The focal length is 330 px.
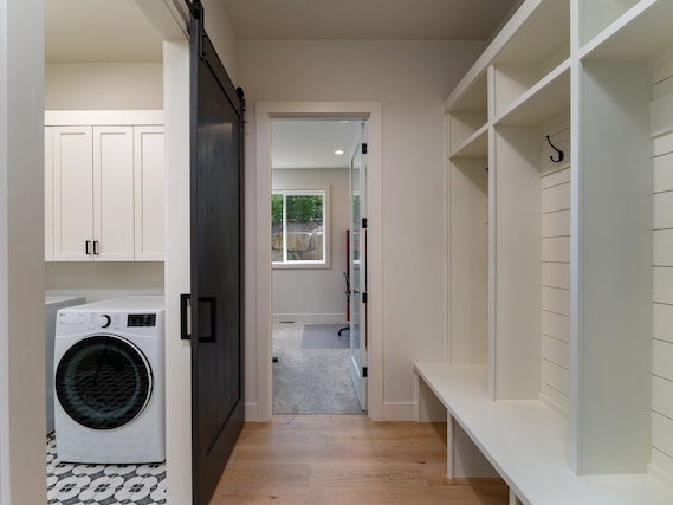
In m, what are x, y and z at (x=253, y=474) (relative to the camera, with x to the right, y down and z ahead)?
(-0.47, 1.25, 1.86)

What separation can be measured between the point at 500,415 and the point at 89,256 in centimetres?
268

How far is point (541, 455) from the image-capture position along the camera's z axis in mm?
1326

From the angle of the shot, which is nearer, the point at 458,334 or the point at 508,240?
the point at 508,240

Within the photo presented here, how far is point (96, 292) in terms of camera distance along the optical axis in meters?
2.48

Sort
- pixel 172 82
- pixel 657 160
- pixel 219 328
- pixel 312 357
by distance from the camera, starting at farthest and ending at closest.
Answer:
pixel 312 357
pixel 219 328
pixel 172 82
pixel 657 160

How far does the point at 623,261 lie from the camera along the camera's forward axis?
3.95 ft

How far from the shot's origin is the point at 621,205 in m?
1.21

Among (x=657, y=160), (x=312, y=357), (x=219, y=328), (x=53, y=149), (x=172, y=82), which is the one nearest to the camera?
(x=657, y=160)

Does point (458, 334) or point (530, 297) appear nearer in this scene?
point (530, 297)

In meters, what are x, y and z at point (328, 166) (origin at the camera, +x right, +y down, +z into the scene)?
(-0.16, -1.52, 5.88)

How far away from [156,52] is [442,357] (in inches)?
119

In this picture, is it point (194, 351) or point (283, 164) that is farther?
point (283, 164)

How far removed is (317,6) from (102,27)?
1367 mm

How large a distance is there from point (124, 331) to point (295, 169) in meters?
4.56

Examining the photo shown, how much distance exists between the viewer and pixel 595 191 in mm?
1191

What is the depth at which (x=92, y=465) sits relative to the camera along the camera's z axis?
1929mm

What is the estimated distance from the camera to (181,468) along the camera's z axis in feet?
4.96

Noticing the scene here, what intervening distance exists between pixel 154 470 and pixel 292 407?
1046 millimetres

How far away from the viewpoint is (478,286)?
2.49 meters

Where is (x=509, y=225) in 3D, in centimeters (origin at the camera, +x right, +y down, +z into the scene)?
(91, -15, 182)

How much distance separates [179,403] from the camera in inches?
59.9

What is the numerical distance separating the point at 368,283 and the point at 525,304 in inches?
42.4
